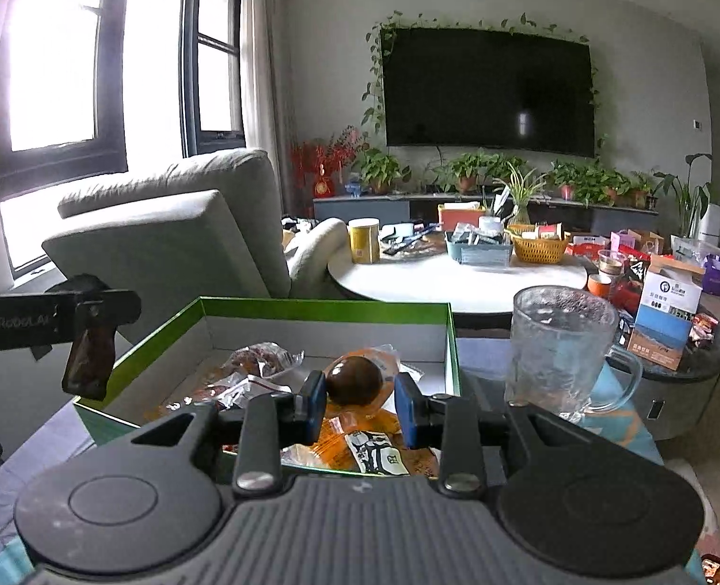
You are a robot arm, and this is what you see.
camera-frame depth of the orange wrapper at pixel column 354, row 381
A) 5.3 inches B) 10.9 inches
A) 5.3 inches
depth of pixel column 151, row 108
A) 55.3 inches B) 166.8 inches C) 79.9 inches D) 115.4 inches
A) 55.3 inches
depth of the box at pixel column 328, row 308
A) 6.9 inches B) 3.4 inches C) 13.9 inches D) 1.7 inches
C) 13.9 inches
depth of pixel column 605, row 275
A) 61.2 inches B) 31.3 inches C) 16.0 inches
B) 31.3 inches
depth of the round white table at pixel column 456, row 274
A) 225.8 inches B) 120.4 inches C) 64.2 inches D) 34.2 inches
D) 34.2 inches
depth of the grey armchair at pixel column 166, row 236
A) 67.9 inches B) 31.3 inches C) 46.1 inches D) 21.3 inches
D) 21.3 inches
